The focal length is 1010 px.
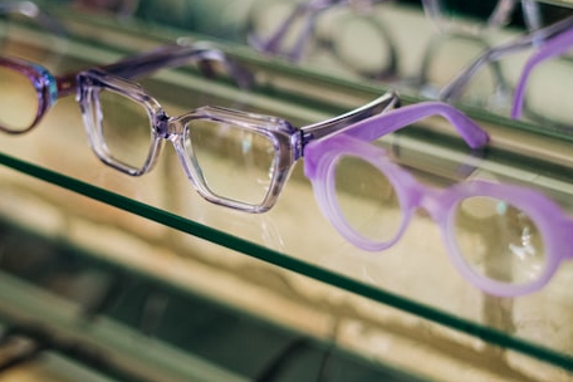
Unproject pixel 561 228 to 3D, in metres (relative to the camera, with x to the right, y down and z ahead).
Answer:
(0.14, 0.02, 0.52)

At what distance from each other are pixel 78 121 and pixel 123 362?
1.10ft

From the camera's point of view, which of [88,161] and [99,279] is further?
[99,279]

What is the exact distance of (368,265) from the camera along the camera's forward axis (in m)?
0.58

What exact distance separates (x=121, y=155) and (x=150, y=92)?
49mm

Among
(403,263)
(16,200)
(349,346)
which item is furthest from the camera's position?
(16,200)

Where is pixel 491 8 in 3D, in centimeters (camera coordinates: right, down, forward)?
(16, -14, 80)

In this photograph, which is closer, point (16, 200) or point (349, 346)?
point (349, 346)

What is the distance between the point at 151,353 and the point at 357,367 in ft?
0.58

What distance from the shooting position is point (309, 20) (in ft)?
2.75

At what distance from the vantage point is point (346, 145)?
57 centimetres

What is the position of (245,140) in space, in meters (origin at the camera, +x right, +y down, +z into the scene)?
(-0.02, -0.03, 0.61)

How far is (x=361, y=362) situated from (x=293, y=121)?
0.30 m

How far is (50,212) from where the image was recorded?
3.43 ft

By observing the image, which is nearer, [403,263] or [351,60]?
[403,263]

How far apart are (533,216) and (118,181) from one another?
0.26 meters

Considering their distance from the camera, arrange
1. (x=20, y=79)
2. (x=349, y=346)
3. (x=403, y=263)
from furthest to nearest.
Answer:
(x=349, y=346), (x=20, y=79), (x=403, y=263)

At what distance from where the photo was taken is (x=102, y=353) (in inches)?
37.7

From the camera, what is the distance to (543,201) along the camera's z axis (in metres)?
0.53

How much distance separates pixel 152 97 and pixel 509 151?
22 centimetres

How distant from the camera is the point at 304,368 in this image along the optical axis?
854 mm

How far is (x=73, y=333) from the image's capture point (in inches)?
38.2

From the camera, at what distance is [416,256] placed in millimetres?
582
